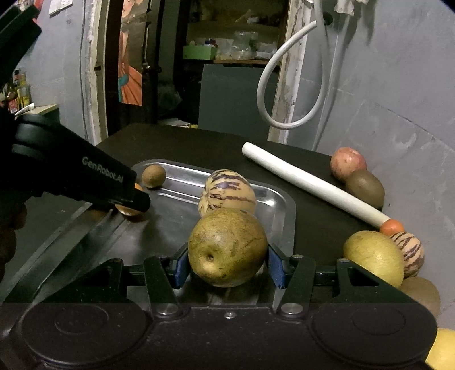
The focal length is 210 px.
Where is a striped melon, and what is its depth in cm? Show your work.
Position in the image: (226, 189)
Opposite edges: (202, 193), (252, 190)
Apparent span = √((252 − 202)² + (193 − 190)²) = 50 px
Real span ≈ 4.5 cm
Distance from the camera = focal length × real span ÷ apparent span = 210 × 4.5 ÷ 50 = 18.9 cm
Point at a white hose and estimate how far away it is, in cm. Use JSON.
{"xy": [318, 23], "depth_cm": 34.0}
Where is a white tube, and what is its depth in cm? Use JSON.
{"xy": [299, 178], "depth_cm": 26.7}
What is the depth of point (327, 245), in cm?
19.8
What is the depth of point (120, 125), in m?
0.852
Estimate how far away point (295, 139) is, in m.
0.637
